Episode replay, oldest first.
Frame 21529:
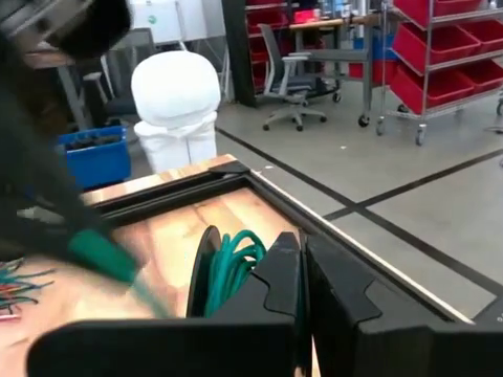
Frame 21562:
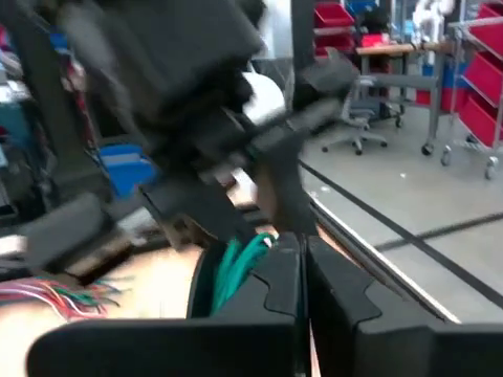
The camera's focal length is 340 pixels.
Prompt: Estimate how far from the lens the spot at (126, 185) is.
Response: About 1.94 metres.

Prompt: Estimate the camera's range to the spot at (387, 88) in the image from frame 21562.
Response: About 3.45 metres.

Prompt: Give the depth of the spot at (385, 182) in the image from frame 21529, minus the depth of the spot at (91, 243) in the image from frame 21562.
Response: 2.02 metres.

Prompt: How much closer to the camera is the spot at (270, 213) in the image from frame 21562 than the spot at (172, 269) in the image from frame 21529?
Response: 0.21 metres.

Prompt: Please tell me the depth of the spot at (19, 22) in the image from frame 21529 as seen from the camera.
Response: About 0.12 metres.

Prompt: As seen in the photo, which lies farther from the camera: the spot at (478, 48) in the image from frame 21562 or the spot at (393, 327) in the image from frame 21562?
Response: The spot at (478, 48) in the image from frame 21562.

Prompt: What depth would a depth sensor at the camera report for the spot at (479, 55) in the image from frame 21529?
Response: About 2.69 metres.

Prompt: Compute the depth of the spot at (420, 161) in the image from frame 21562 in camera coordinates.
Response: About 2.93 metres.

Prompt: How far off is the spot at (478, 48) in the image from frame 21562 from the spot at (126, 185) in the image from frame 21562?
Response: About 2.68 metres.

